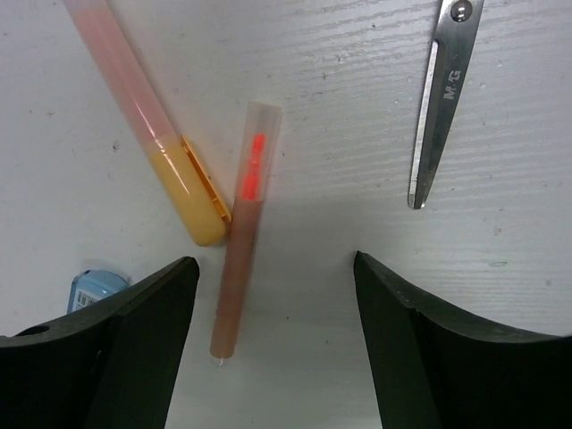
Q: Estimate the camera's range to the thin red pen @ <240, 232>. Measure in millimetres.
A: 150 millimetres
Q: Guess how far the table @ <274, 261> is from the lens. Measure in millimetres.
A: 155 millimetres
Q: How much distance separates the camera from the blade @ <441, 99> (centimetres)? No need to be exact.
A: 13 centimetres
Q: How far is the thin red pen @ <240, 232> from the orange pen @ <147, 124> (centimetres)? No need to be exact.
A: 6 centimetres
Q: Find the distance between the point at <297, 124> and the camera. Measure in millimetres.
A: 141 millimetres
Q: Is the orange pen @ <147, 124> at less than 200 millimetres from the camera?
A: Yes
